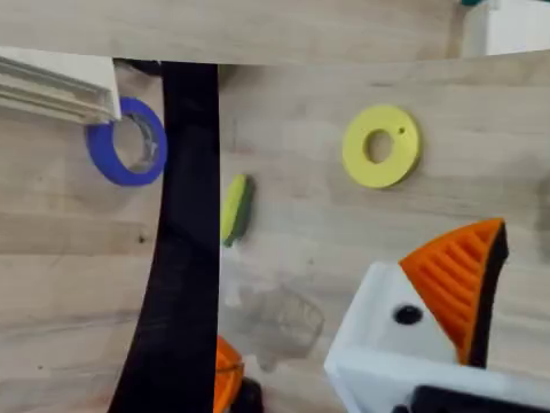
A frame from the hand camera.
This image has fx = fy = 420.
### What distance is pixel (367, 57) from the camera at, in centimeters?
Maybe 46.4 cm.

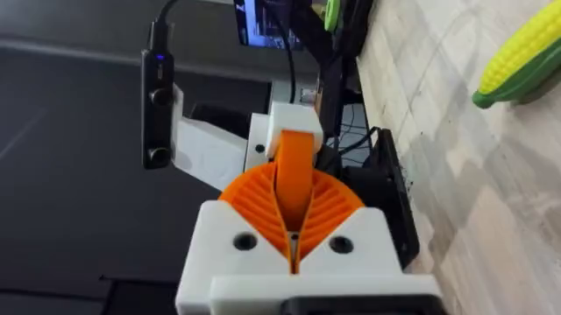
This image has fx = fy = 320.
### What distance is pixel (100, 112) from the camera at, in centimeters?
Maybe 271.4 cm.

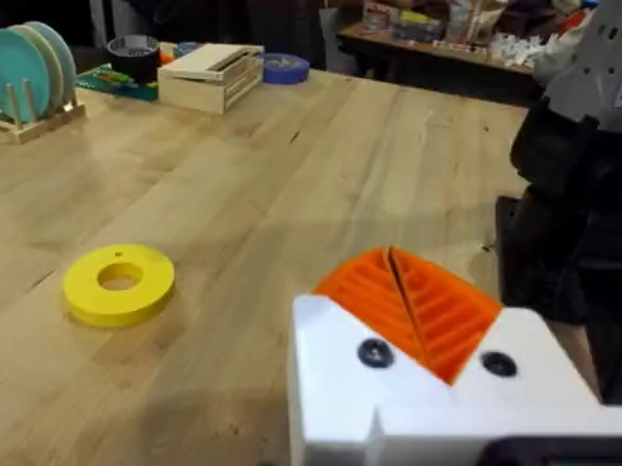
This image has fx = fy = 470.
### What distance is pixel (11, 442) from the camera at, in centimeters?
Maybe 27.4 cm.

